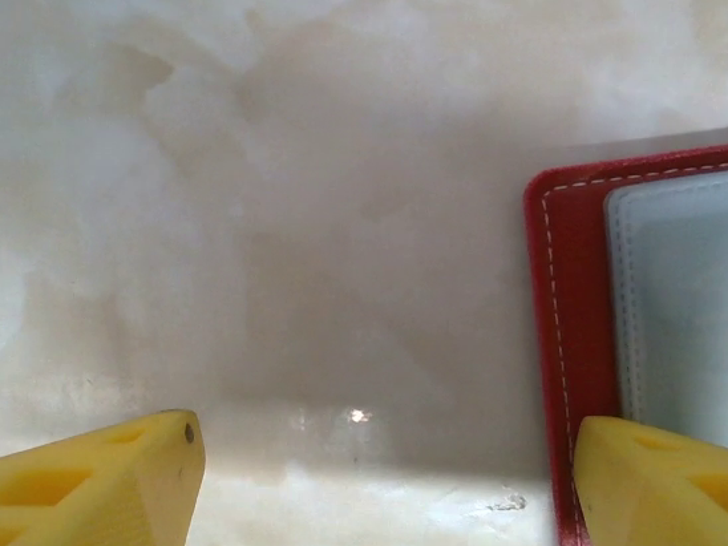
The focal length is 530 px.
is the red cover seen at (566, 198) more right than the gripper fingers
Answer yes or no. yes
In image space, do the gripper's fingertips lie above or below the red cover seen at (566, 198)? below
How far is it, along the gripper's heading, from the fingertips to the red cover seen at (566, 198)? 1.7 cm
